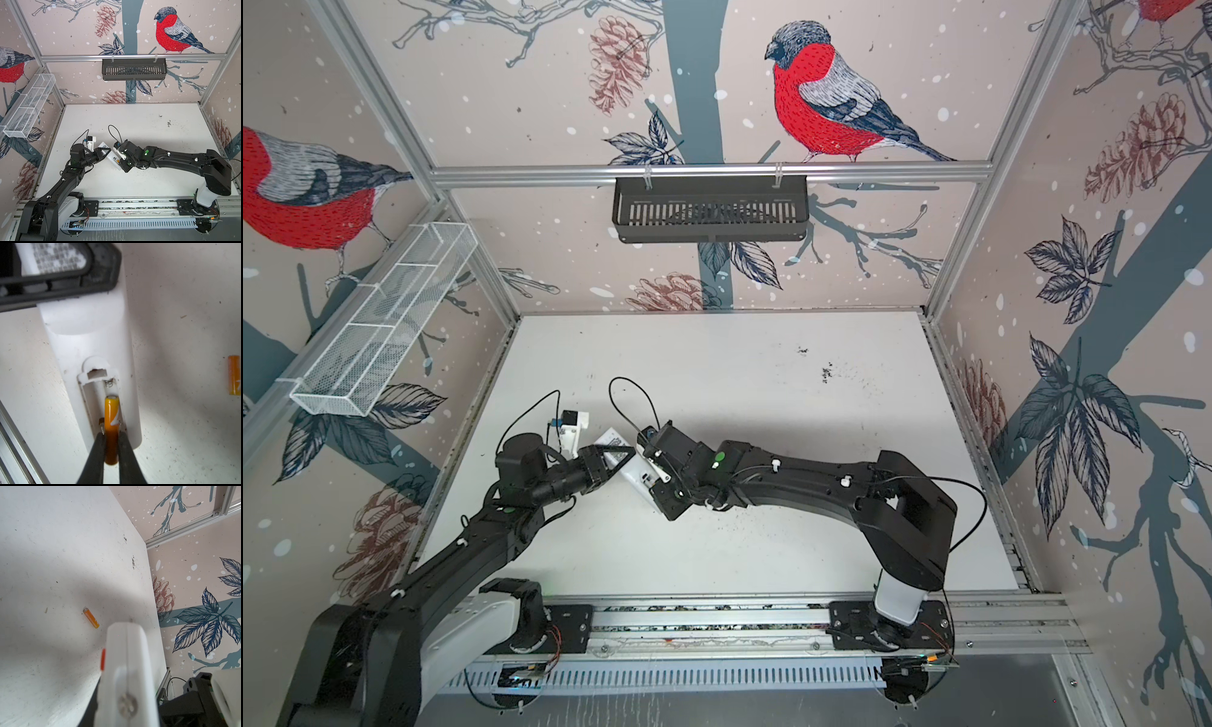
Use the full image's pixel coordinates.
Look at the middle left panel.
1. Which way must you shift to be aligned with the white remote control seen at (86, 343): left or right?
left
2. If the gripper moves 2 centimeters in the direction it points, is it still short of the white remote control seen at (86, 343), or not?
no
